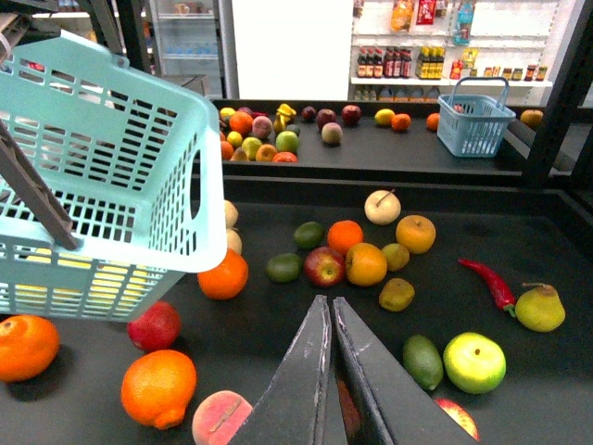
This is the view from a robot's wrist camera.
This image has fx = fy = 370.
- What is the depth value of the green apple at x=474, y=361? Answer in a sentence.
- The depth of the green apple at x=474, y=361 is 52.8 centimeters.
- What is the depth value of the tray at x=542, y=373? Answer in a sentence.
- The depth of the tray at x=542, y=373 is 57.1 centimeters.
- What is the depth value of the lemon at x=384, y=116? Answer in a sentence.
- The depth of the lemon at x=384, y=116 is 168.2 centimeters.
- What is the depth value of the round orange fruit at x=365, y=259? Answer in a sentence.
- The depth of the round orange fruit at x=365, y=259 is 72.3 centimeters.
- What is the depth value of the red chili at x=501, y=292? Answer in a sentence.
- The depth of the red chili at x=501, y=292 is 68.8 centimeters.
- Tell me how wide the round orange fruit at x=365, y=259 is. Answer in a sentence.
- Width-wise, the round orange fruit at x=365, y=259 comes in at 8.0 centimeters.
